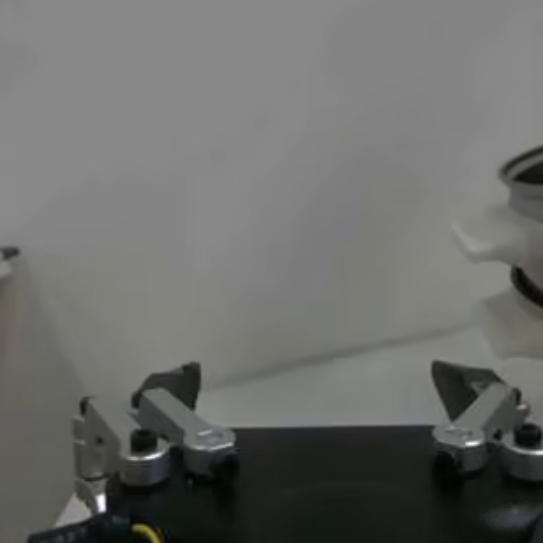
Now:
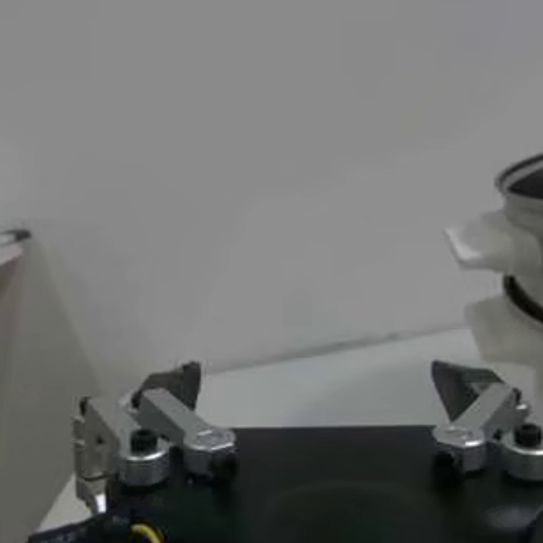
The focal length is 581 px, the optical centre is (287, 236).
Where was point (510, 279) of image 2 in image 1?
[519, 272]
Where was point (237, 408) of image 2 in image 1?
[238, 419]
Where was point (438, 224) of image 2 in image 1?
[434, 224]
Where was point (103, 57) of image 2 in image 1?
[87, 67]
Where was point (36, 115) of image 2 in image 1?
[21, 128]
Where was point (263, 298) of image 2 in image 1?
[260, 307]
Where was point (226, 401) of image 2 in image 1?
[227, 413]
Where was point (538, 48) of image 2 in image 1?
[527, 42]
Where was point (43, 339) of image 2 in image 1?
[35, 358]
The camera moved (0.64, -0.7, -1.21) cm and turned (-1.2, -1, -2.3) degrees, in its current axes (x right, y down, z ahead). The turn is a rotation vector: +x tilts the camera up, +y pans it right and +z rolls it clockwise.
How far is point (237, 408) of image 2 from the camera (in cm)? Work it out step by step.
In image 1: (238, 419)
Lens distortion: small
Corrected for the turn = (238, 419) rotated by (1.2, 1, 2.3) degrees = (241, 404)
Parallax in x = 241 - 237 = 4 px, too small to triangulate
Depth by eye ≈ 62.1 cm
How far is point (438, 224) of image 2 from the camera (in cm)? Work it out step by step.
In image 1: (434, 224)
Lens distortion: small
Corrected for the turn = (434, 224) rotated by (1.2, 1, 2.3) degrees = (446, 218)
Parallax in x = 446 - 438 = 8 px, too small to triangulate
Depth by eye ≈ 68.1 cm
